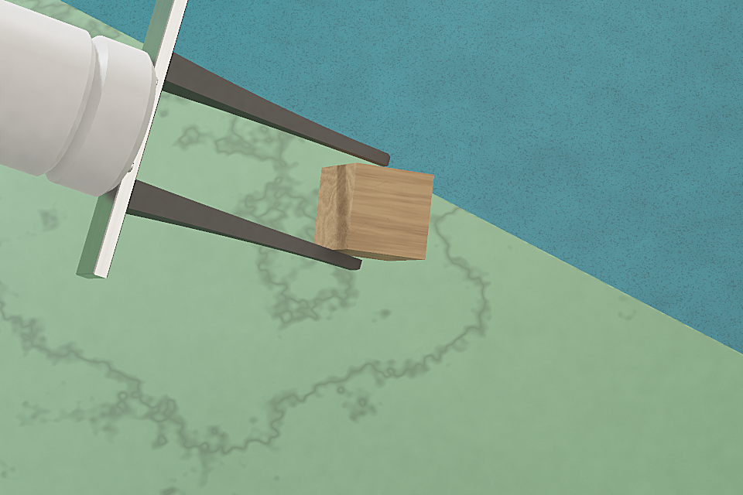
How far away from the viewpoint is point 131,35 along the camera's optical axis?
215.8 centimetres

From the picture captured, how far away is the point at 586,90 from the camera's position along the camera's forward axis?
2095mm

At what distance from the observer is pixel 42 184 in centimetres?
110.9

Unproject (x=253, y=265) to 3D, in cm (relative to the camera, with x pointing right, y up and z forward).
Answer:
(-6.0, -0.9, 107.5)

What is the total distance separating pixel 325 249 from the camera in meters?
0.87

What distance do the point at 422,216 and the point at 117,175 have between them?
13.2cm

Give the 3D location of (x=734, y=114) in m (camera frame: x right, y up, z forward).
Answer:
(0.353, 0.130, 2.072)

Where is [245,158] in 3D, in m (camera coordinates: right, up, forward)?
(-0.066, 0.047, 1.114)

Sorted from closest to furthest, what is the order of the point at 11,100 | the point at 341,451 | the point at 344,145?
the point at 11,100 → the point at 344,145 → the point at 341,451

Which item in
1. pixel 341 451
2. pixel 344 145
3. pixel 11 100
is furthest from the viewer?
pixel 341 451

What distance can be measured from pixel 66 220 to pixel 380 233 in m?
0.28

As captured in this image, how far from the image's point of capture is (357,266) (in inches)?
34.44

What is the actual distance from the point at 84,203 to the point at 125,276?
0.05m

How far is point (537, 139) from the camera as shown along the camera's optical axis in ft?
6.77

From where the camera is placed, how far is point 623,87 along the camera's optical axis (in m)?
2.10

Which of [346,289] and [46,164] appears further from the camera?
[346,289]

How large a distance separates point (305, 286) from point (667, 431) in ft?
0.64

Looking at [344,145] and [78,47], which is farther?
[344,145]

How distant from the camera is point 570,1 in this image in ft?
7.10

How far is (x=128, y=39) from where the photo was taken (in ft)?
3.82

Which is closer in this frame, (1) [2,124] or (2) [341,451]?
(1) [2,124]

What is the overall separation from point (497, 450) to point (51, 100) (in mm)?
317
